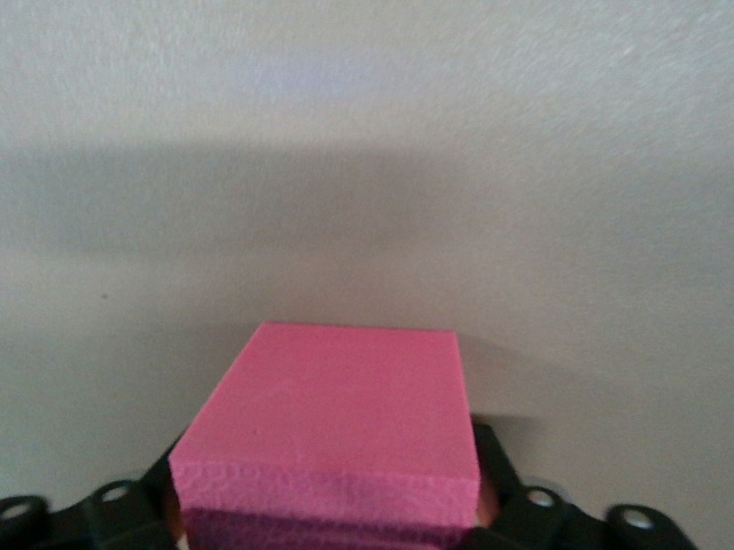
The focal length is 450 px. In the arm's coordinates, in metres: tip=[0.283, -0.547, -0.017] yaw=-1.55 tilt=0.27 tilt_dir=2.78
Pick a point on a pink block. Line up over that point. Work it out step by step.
Pink block: at (334, 418)
Spot straight below the gripper: (342, 447)
Error right in the image ~ 0.009 m
Error up in the image ~ 0.051 m
Image right, in the arm's axes = (cos(yaw), sin(yaw)) = (cos(-1.55), sin(-1.55)) = (0.021, -1.000)
Image up, in the arm's axes = (-sin(yaw), cos(yaw)) = (1.000, 0.021)
Move = error right * image right + error up * image up = 0.009 * (0.021, -1.000) + 0.051 * (1.000, 0.021) = (0.051, -0.008) m
New position = tip + move = (0.283, -0.547) + (0.051, -0.008) = (0.334, -0.555) m
Length of the move = sqrt(0.051**2 + (-0.008)**2) = 0.052 m
Already lined up (within 0.02 m)? 0.052 >= 0.02, so no
